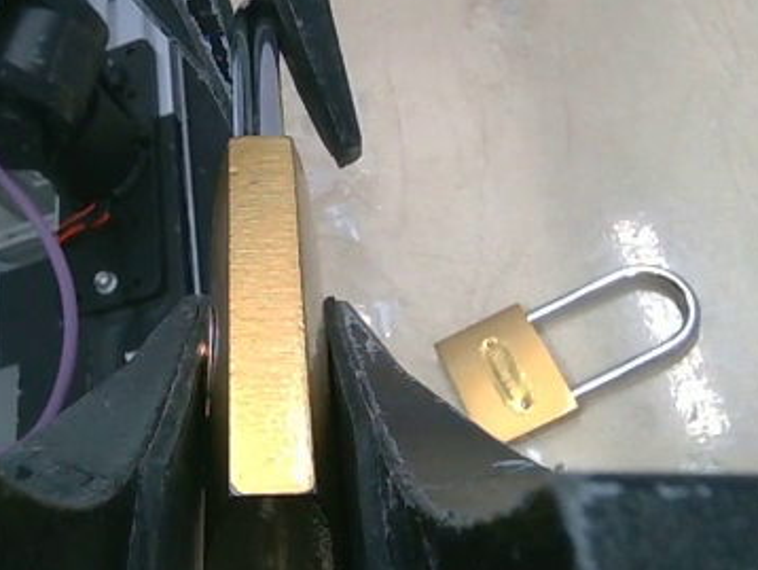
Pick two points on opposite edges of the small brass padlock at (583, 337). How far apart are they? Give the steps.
True size ~ 11.4 cm
Opposite edges: (462, 398), (687, 286)
Size in pixels = sqrt((687 - 462)**2 + (398 - 286)**2) = 251 px
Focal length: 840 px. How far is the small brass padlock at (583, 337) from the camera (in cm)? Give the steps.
Depth = focal length * true size / size in pixels = 840 * 11.4 / 251 = 38.2 cm
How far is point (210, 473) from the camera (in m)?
0.089
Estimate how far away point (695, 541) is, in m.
0.032
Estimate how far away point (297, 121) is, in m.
0.493
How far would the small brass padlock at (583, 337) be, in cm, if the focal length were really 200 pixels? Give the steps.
Depth = focal length * true size / size in pixels = 200 * 11.4 / 251 = 9.1 cm
